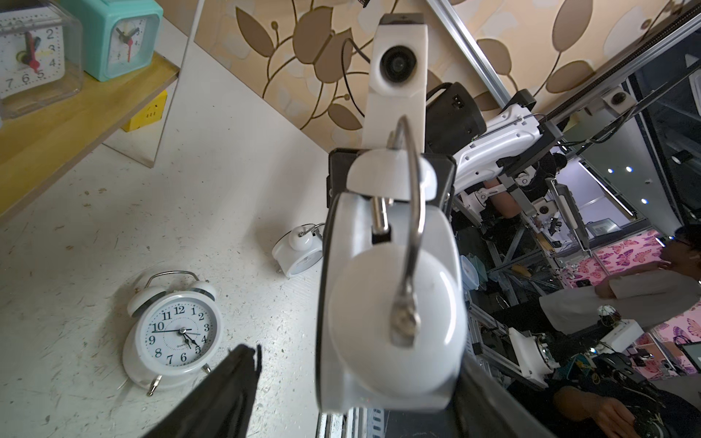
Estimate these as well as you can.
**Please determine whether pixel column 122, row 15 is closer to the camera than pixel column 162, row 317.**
Yes

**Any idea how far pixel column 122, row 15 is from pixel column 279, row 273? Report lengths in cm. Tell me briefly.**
33.2 cm or so.

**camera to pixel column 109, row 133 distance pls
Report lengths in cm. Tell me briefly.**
Maybe 19.7 cm.

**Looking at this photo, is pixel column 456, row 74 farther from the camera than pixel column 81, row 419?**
Yes

